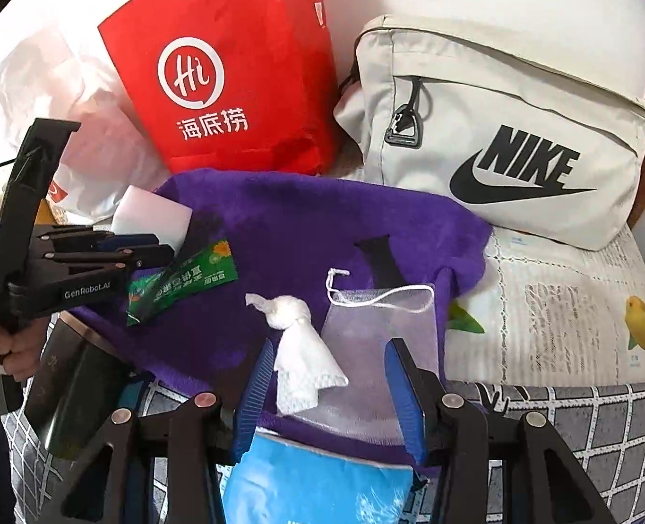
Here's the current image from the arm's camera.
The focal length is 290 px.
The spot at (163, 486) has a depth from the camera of 15 centimetres.
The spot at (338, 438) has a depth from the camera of 13 centimetres.
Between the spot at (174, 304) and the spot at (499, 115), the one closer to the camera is the spot at (499, 115).
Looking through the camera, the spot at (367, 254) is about 25 centimetres away.
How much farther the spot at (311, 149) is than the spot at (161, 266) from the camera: 7 centimetres.
